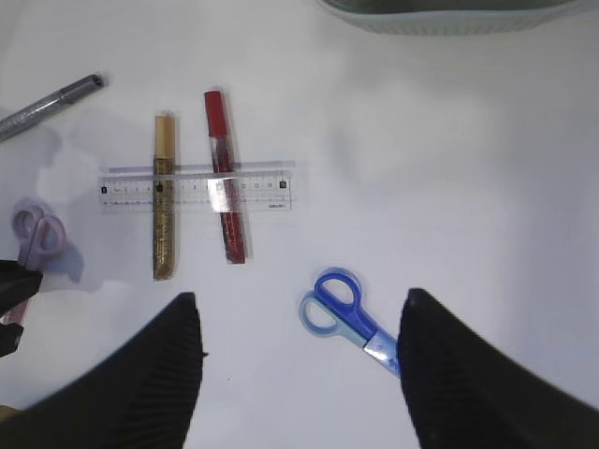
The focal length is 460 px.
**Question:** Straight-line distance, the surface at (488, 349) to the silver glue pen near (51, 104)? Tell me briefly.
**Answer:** I get 39.4 cm.

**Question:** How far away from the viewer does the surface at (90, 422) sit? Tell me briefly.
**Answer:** About 6.5 cm from the camera.

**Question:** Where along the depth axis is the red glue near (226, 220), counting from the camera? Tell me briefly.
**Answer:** It's about 34.8 cm away.

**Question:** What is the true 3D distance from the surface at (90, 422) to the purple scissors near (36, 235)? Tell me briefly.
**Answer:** I get 40.5 cm.

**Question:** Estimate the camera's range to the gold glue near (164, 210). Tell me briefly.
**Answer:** Maybe 36.3 cm.

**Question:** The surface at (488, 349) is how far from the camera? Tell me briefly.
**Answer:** I'd estimate 8.7 cm.

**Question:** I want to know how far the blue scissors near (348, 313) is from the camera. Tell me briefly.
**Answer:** Close to 33.2 cm.

